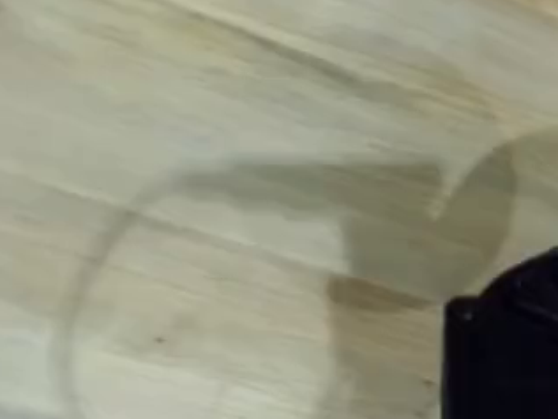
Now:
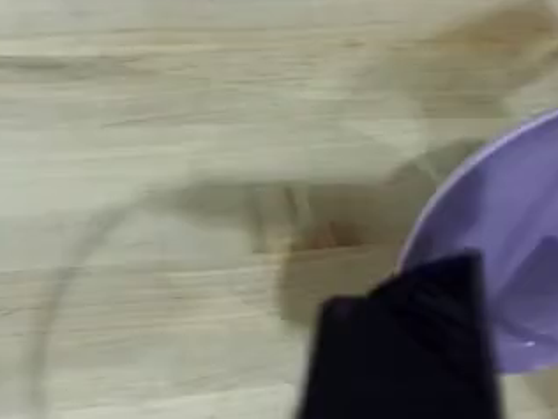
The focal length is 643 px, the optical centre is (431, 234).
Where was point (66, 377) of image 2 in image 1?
[249, 354]
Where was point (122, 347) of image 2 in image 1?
[305, 345]
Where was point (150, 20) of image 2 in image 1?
[439, 67]
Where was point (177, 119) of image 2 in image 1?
[428, 161]
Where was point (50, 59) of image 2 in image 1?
[345, 71]
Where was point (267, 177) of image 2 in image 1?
[483, 241]
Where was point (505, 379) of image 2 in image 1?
out of view
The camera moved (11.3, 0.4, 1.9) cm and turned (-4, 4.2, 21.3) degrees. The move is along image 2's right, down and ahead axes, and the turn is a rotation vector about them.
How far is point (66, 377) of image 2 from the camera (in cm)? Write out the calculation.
In image 1: (249, 354)
Lens distortion: small
With the camera's turn undone = (249, 354) rotated by (4, -4.2, -21.3) degrees = (250, 378)
Disparity in x = 250 - 66 = 184 px
Pixels from centre = 250 - 431 = -181 px
Depth = (focal length · move right - pixels from centre · move ahead) / disparity = (643 · 11.3 - (-181) · 1.9) / 184 = (7265.9 - (-343.9)) / 184 = 7609.8 / 184 = 41.4 cm
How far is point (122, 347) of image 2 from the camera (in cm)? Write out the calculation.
In image 1: (305, 345)
Lens distortion: small
With the camera's turn undone = (305, 345) rotated by (4, -4.2, -21.3) degrees = (299, 348)
Disparity in x = 299 - 122 = 177 px
Pixels from centre = 299 - 431 = -132 px
Depth = (focal length · move right - pixels from centre · move ahead) / disparity = (643 · 11.3 - (-132) · 1.9) / 177 = (7265.9 - (-250.8)) / 177 = 7516.7 / 177 = 42.5 cm
